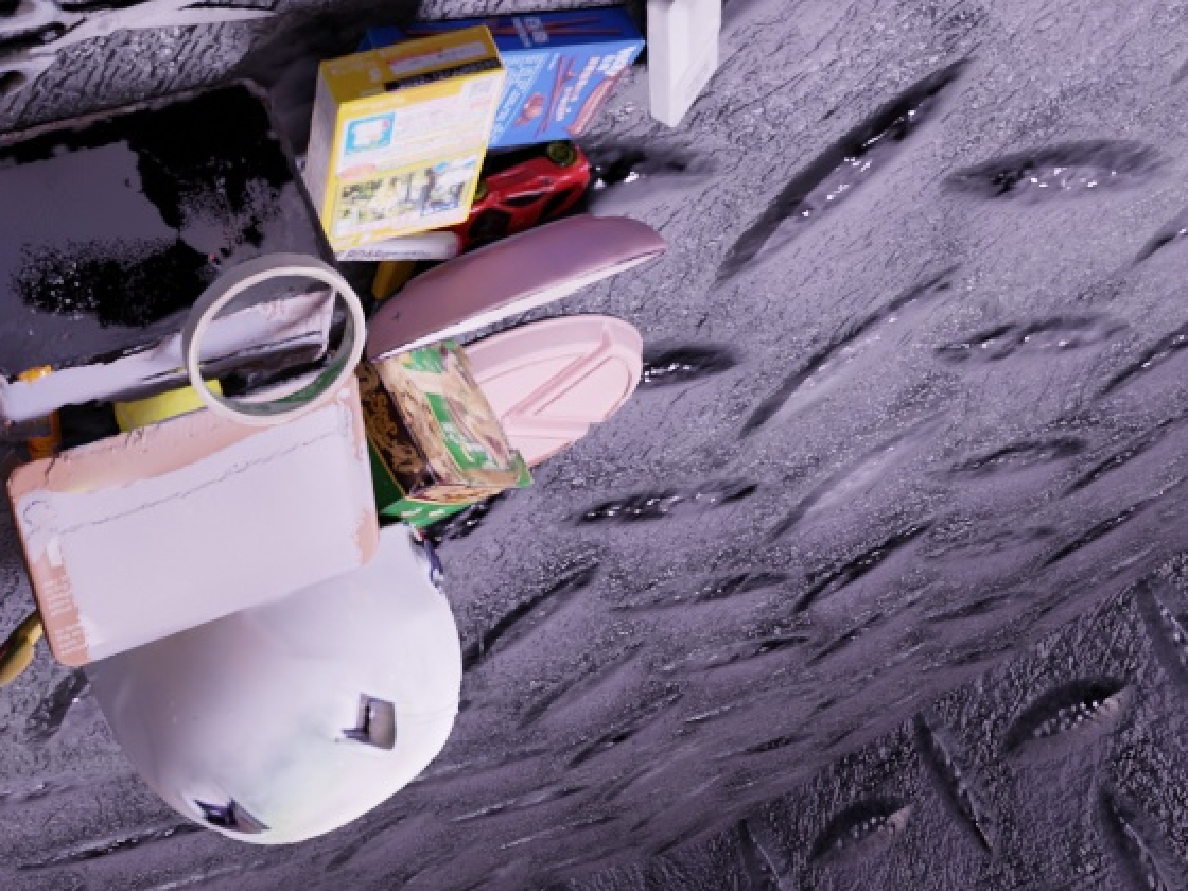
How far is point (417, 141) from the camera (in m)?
0.964
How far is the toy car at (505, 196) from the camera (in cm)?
112.8
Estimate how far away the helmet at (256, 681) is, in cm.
120.9
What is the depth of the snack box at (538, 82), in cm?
101.8
